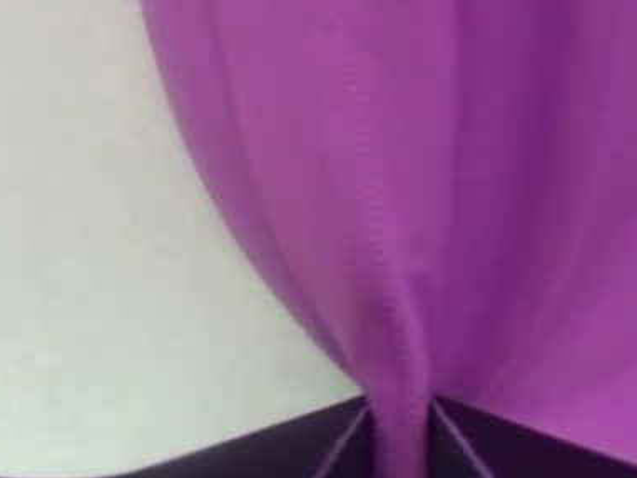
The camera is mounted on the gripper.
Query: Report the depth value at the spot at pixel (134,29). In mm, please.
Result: 105
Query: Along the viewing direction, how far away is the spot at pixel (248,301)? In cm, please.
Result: 11.3
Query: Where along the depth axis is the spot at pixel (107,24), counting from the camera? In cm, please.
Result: 10.5
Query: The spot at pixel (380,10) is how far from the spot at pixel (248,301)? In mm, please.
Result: 61
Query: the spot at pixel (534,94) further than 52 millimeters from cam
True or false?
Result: True.
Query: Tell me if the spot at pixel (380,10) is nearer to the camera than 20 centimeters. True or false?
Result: True.
